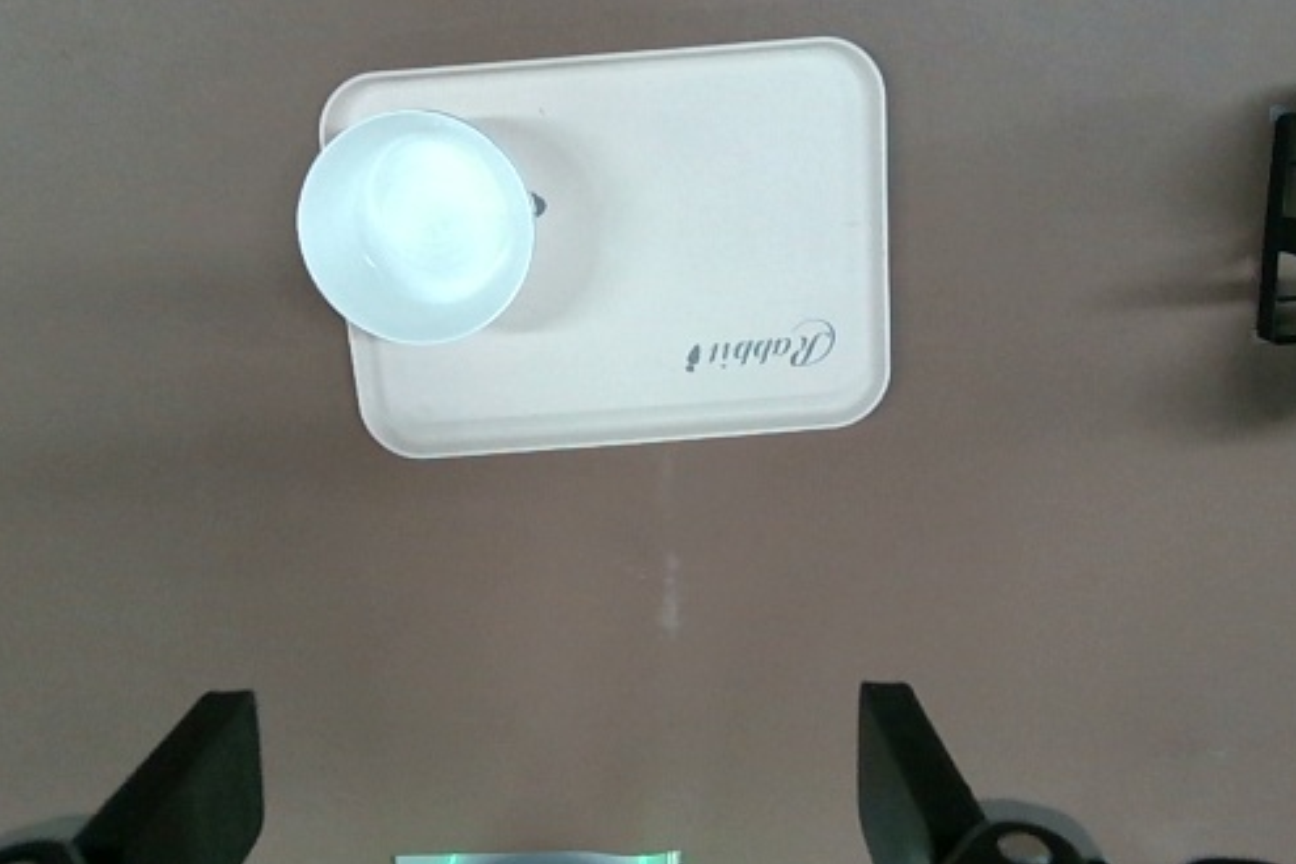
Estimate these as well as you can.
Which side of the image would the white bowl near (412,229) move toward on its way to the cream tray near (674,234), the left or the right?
Right.
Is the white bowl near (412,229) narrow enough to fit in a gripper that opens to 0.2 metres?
Yep.
